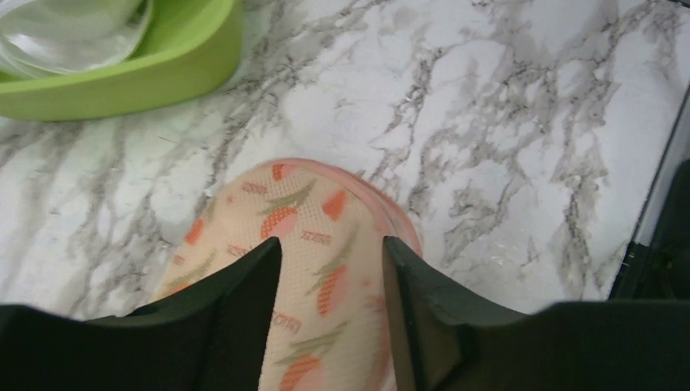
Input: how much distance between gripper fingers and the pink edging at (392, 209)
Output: The pink edging at (392, 209) is 5.0 inches away.
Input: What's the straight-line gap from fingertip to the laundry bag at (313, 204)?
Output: Approximately 3.7 inches.
